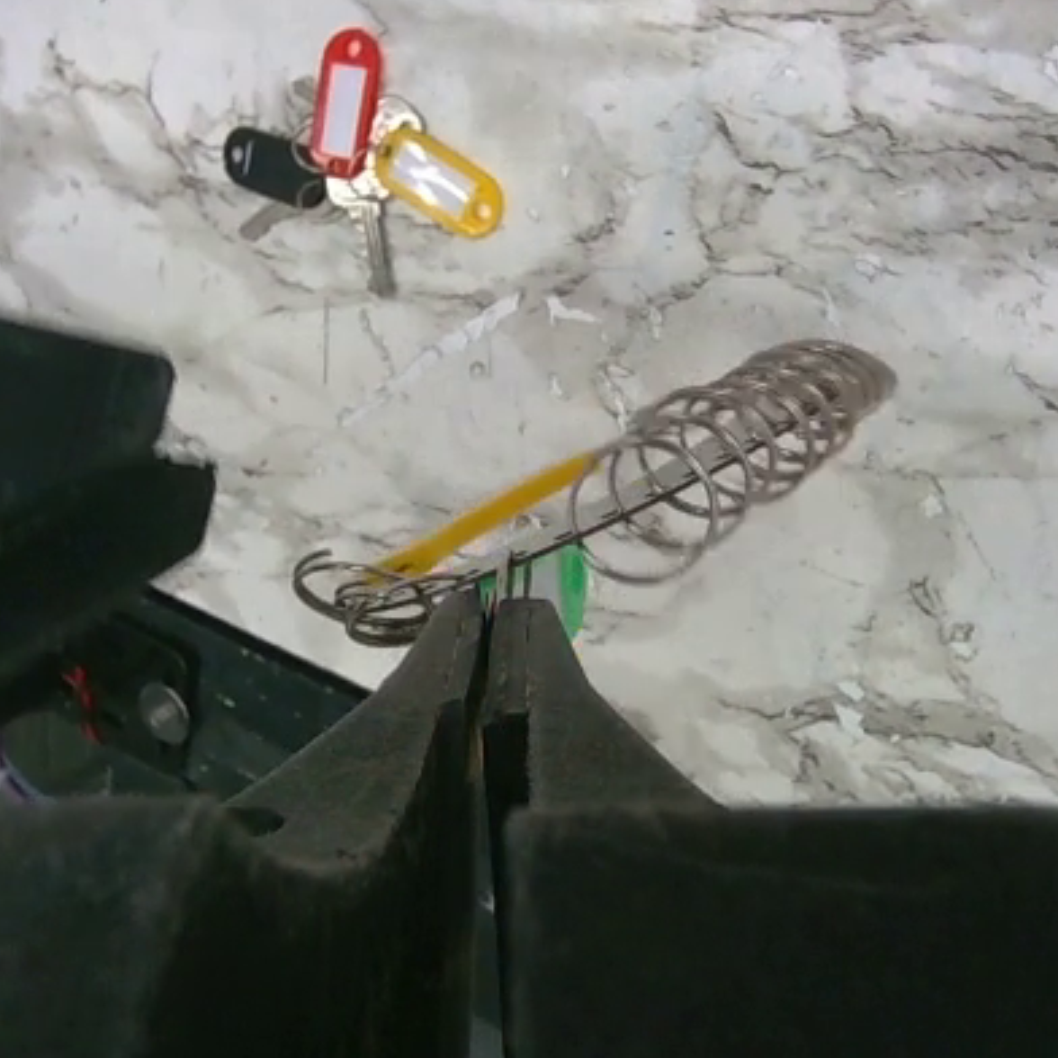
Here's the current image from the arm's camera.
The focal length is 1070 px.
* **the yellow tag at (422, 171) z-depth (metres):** 0.353
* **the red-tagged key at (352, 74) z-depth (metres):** 0.355
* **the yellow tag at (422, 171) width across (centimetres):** 2.3
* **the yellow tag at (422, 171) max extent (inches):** 1.9
